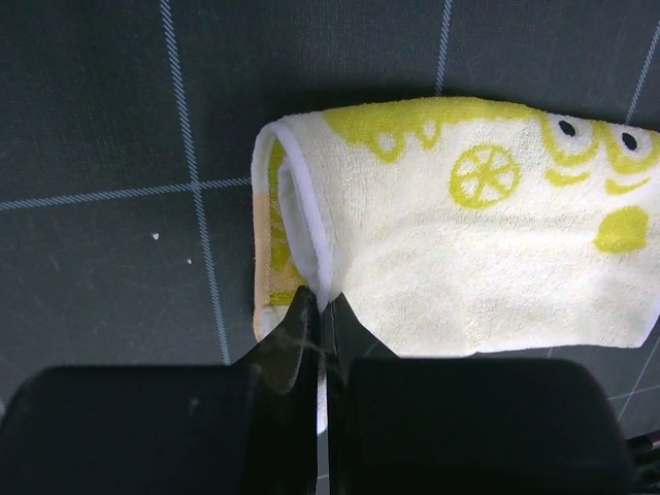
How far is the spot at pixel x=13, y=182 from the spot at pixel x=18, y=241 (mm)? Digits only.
24
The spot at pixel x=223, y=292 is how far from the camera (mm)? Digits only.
189
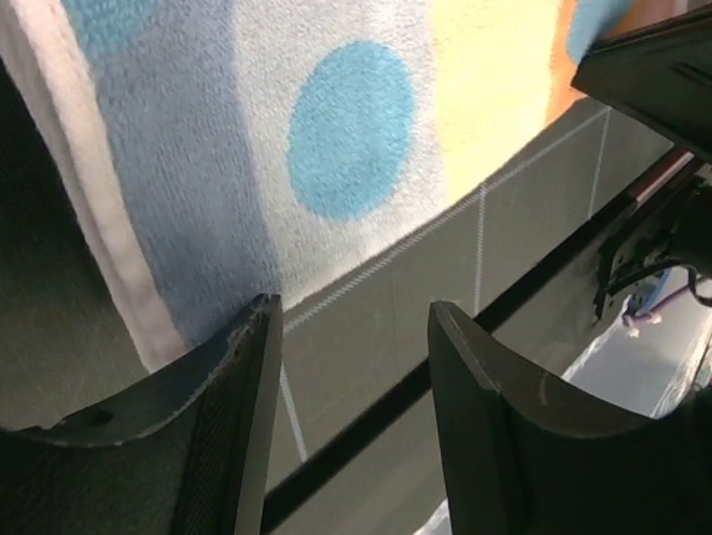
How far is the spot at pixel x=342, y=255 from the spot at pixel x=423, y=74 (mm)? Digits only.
57
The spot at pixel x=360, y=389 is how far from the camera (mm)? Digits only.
238
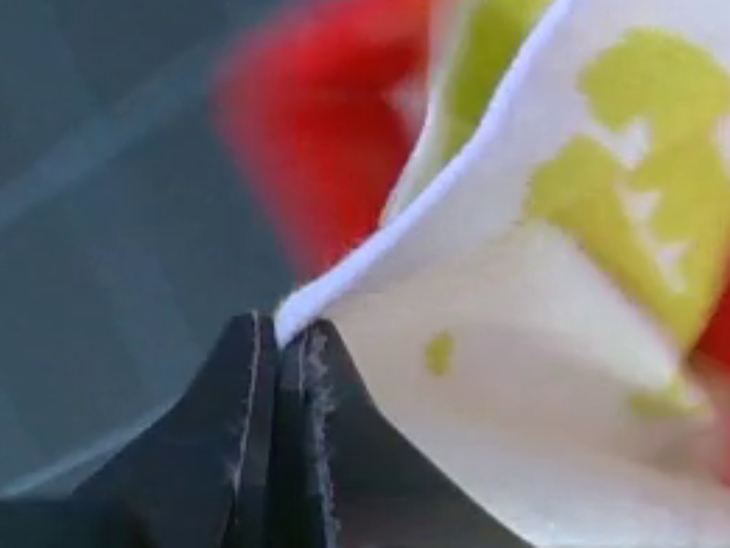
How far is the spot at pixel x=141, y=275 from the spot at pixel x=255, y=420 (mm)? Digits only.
322
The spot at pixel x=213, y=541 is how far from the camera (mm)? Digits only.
76
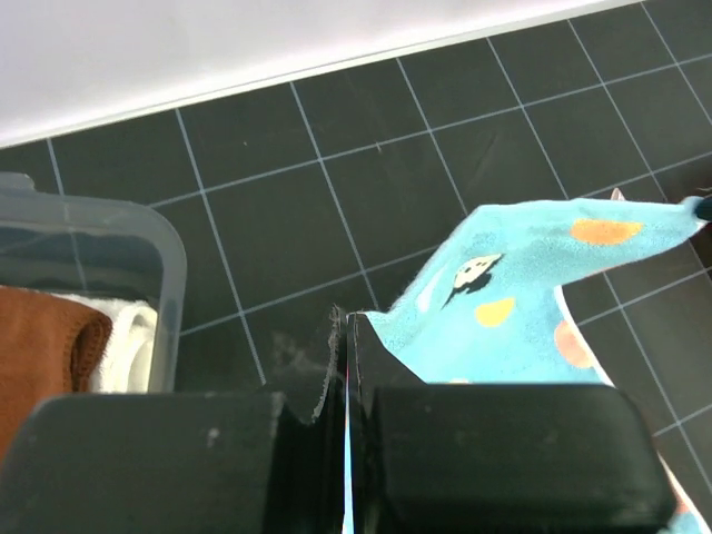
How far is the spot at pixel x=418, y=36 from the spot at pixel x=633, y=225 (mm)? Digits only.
302
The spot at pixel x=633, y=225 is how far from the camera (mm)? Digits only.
235
